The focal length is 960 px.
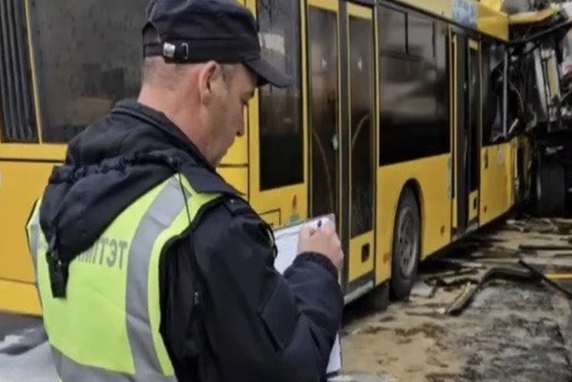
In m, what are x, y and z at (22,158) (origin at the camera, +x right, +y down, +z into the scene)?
(-1.69, -0.21, 6.21)

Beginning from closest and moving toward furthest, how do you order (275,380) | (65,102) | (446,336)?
(275,380), (65,102), (446,336)

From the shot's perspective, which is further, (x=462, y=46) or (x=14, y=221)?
(x=462, y=46)

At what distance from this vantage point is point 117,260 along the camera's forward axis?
1704 millimetres

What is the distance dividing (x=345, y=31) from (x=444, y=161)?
2.94m

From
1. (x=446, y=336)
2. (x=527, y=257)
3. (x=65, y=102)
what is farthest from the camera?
(x=527, y=257)

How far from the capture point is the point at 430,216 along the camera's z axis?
910cm

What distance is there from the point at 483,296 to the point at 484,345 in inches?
65.4

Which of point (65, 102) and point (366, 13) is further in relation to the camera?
point (366, 13)

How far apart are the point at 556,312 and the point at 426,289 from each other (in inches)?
55.3

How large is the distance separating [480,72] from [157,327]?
389 inches

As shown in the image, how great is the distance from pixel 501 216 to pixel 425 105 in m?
4.92

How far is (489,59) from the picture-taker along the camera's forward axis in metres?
11.7

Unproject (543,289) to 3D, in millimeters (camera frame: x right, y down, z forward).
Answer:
(2387, 915, 8901)

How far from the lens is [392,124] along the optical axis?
801cm

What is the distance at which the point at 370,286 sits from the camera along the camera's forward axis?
7.67 m

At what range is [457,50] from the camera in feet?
33.1

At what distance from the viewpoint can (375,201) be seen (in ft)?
25.3

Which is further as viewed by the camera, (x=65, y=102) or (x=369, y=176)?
(x=369, y=176)

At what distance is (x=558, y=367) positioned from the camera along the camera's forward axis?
21.0 feet

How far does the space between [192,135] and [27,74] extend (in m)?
4.58

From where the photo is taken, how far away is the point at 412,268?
8721 mm

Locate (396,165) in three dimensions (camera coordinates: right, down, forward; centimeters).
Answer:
(94, -21, 813)
